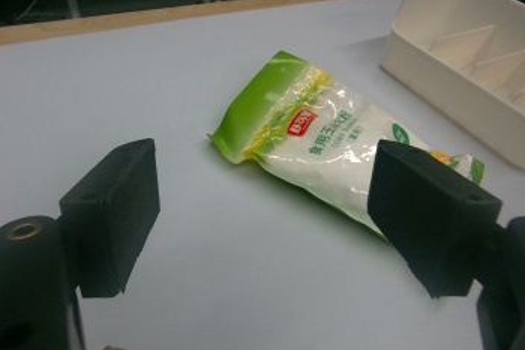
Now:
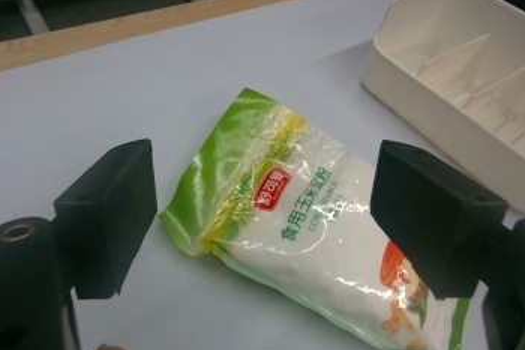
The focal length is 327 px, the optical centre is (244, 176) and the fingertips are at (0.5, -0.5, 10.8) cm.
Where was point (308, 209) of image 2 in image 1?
[332, 134]
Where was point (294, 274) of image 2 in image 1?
[320, 178]
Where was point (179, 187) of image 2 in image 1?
[224, 118]
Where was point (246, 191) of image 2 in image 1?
[280, 123]
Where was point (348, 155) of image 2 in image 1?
[367, 104]
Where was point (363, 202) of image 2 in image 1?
[378, 131]
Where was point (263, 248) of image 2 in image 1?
[294, 159]
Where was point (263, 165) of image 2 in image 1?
[294, 107]
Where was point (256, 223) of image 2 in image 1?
[289, 143]
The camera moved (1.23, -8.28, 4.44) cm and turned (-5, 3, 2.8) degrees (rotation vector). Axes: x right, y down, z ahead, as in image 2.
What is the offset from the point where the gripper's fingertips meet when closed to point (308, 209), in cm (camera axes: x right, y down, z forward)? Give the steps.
In image 1: (332, 134)
Lens distortion: small
Corrected for the turn = (332, 134) rotated by (5, -3, -2.8) degrees = (312, 101)
Parallax in y = 101 - 209 = -108 px
Pixels from centre = 101 - 176 = -75 px
Depth = (focal length × move down - pixels from centre × move ahead) / parallax = (327 × (-8.28) - (-75) × 4.44) / (-108) = (-2707.56 - (-333)) / (-108) = -2374.56 / (-108) = 22.0 cm
Right of the camera = (x - centre x) × depth / focal length = (308 - 244) × 22.0 / 327 = 4.3 cm
Down from the camera = (y - centre y) × depth / focal length = (209 - 176) × 22.0 / 327 = 2.2 cm
Offset = (right, down, depth) - fingertips = (4.3, 2.2, 22.0) - (0.5, -0.5, 10.8) = (3.8, 2.7, 11.2) cm
Between the fingers? no
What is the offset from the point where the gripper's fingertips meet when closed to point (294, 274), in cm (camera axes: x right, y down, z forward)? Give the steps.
In image 1: (320, 178)
Lens distortion: small
Corrected for the turn = (320, 178) rotated by (5, -3, -2.8) degrees = (302, 146)
Parallax in y = 146 - 274 = -128 px
Pixels from centre = 146 - 176 = -30 px
Depth = (focal length × move down - pixels from centre × move ahead) / parallax = (327 × (-8.28) - (-30) × 4.44) / (-128) = (-2707.56 - (-133.2)) / (-128) = -2574.36 / (-128) = 20.1 cm
Right of the camera = (x - centre x) × depth / focal length = (294 - 244) × 20.1 / 327 = 3.1 cm
Down from the camera = (y - centre y) × depth / focal length = (274 - 176) × 20.1 / 327 = 6.0 cm
Offset = (right, down, depth) - fingertips = (3.1, 6.0, 20.1) - (0.5, -0.5, 10.8) = (2.6, 6.5, 9.3) cm
Between the fingers? no
